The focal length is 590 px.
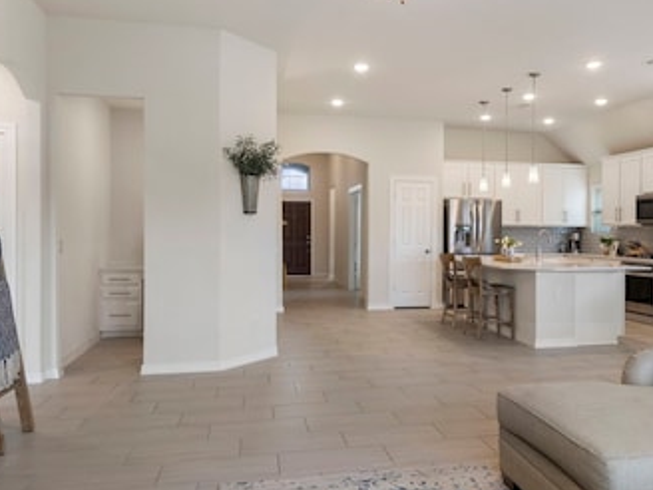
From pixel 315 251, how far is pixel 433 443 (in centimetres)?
1036

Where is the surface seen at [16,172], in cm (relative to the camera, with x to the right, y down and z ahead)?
(-232, -56, 475)

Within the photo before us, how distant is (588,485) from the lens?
1962 millimetres

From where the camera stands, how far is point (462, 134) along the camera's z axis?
31.8 ft

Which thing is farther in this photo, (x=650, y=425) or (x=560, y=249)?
(x=560, y=249)

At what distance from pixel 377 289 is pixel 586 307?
3.49 metres

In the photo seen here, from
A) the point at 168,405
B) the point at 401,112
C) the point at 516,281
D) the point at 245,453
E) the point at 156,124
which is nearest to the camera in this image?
the point at 245,453

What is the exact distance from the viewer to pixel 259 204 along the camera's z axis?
5.46 metres

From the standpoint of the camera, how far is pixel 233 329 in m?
5.25

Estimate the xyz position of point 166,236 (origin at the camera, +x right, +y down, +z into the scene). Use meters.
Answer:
(-1.30, -0.08, 5.03)

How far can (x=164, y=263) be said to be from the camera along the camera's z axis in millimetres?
5032

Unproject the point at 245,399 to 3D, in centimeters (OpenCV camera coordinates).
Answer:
(-55, 110, 431)

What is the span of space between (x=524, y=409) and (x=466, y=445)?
897mm

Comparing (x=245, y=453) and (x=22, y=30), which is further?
(x=22, y=30)

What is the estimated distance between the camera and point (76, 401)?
14.3 ft

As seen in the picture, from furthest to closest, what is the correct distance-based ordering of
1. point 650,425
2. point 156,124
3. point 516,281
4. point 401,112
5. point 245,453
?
point 401,112 → point 516,281 → point 156,124 → point 245,453 → point 650,425

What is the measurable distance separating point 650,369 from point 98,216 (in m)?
5.62

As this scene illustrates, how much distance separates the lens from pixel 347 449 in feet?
10.8

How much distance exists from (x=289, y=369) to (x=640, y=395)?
10.7 feet

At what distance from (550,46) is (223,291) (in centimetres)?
370

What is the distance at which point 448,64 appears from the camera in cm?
593

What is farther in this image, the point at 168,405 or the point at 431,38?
the point at 431,38

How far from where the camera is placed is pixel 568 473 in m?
2.11
